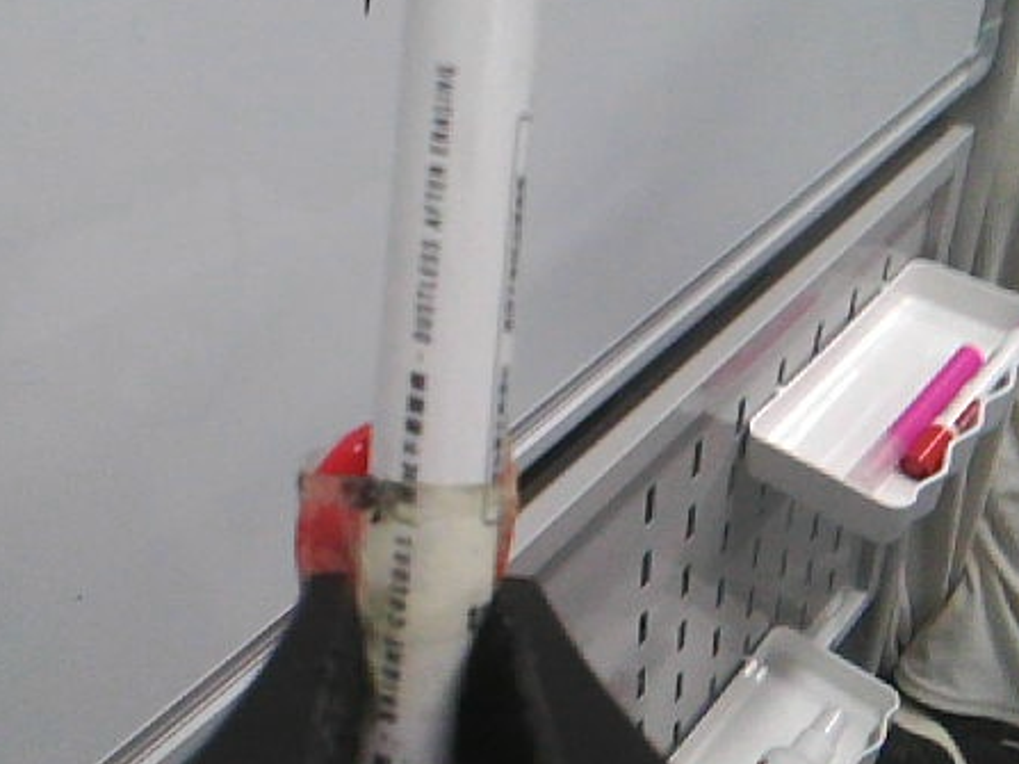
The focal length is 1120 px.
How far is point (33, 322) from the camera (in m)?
0.232
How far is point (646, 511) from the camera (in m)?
0.520
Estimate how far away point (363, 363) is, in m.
0.315
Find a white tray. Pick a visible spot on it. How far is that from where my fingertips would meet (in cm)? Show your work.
Where the fingertips would meet: pixel (421, 659), depth ≈ 11.6 cm
White tray: pixel (812, 436), depth ≈ 57.2 cm
Ahead = object depth − fingertip depth = 57.2 − 11.6 = 45.6 cm
Right of the fingertips ≈ 19.7 cm
Down from the fingertips ≈ 1.6 cm
Total distance = √(ahead² + right² + down²) = √(45.6² + 19.7² + 1.6²) = 49.7 cm
